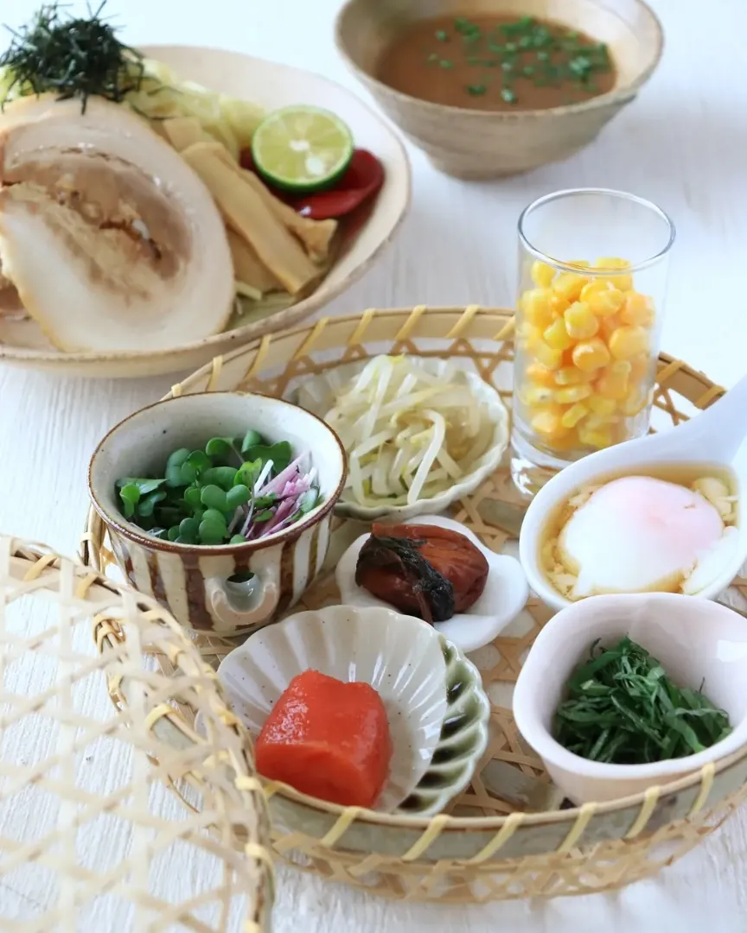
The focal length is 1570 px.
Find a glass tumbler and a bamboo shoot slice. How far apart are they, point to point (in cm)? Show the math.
Glass tumbler: at (586, 326), depth ≈ 48.9 cm
Bamboo shoot slice: at (252, 218), depth ≈ 61.7 cm
Difference in the image plane ≈ 12.6 cm
Depth difference = 61.7 − 48.9 = 12.8 cm
Distance = √(difference in the image plane² + depth difference²) = √(12.6² + 12.8²) = 18.0 cm
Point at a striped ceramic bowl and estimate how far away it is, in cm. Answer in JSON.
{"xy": [217, 566], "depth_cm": 44.8}
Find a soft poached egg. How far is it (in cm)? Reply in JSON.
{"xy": [640, 539], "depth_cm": 47.2}
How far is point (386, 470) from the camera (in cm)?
52.0
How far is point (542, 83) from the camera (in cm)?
68.5
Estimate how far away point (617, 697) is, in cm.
42.3
